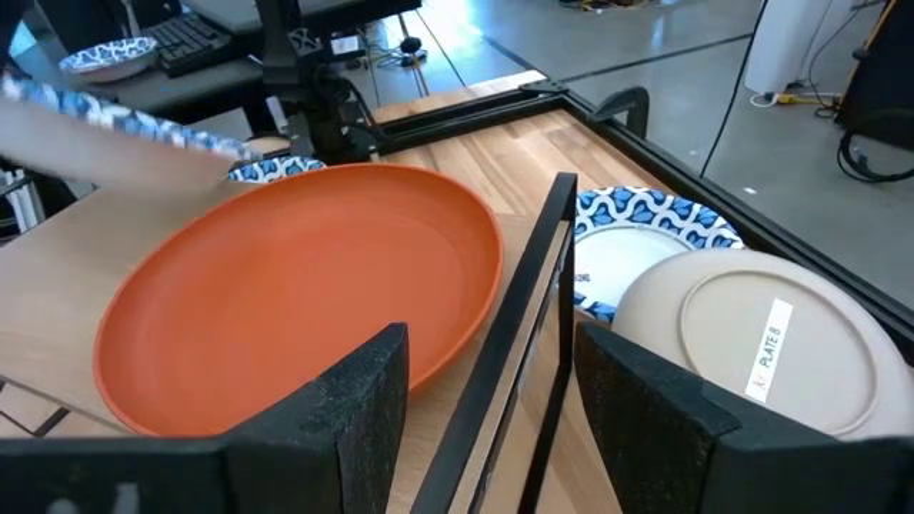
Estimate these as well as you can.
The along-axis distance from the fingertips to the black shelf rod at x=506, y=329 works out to 2.5in.
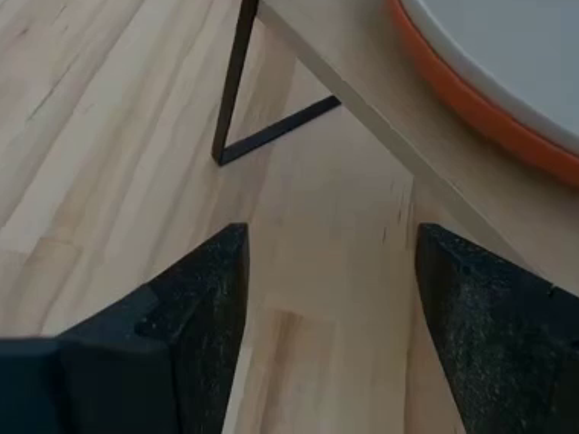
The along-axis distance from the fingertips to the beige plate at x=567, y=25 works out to 6.2in.
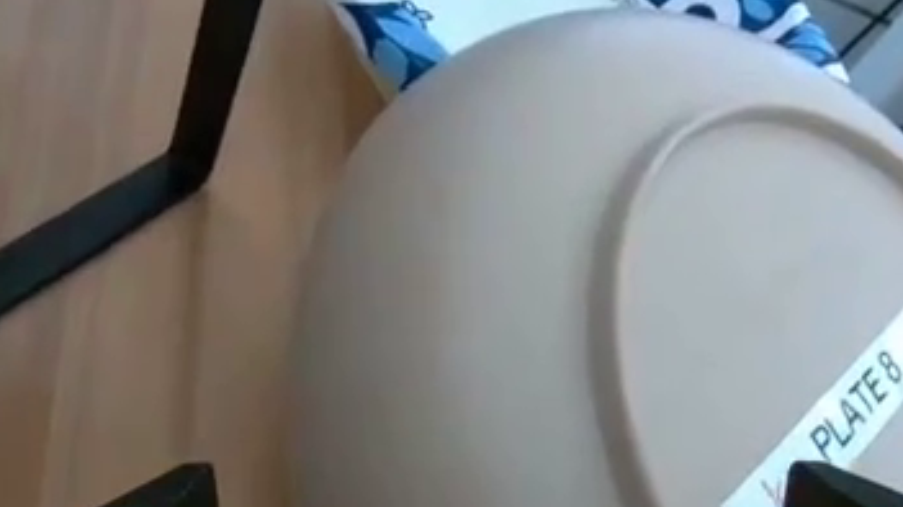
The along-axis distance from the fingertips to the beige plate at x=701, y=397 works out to 0.8in.
